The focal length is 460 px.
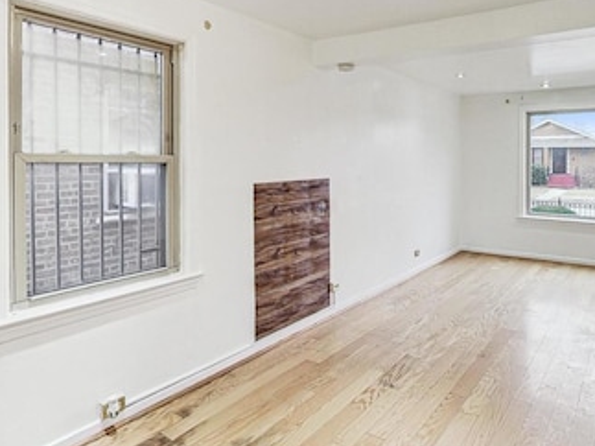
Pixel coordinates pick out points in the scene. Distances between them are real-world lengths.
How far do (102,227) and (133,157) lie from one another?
42 centimetres

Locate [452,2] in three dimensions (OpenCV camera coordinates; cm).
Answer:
(98, -141, 271)

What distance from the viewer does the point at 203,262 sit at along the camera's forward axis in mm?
3080

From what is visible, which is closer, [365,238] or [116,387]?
[116,387]

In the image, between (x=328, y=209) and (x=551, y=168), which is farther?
(x=551, y=168)

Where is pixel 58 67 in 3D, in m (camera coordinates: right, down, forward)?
(-1.21, -0.80, 2.28)

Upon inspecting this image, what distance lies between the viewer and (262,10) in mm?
2987

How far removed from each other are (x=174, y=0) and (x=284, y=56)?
3.49 feet

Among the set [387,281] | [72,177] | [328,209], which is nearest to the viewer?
[72,177]

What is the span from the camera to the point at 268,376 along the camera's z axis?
3239mm

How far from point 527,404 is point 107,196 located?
2.72 meters

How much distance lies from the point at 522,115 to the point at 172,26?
216 inches

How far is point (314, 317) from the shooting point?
4.15 m

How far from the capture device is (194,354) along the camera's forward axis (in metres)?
3.11

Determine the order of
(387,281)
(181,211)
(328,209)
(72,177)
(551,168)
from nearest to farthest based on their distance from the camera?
(72,177)
(181,211)
(328,209)
(387,281)
(551,168)

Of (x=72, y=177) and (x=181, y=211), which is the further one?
(x=181, y=211)

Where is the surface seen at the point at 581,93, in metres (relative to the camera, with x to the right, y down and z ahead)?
(3.82, -1.76, 5.82)

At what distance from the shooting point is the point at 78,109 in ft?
7.79

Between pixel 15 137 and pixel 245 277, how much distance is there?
5.80ft

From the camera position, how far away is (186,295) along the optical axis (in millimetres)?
3014

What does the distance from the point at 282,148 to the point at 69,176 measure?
164 cm

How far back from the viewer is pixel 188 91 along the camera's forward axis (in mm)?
2805

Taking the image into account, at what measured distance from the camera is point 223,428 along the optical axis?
266 cm
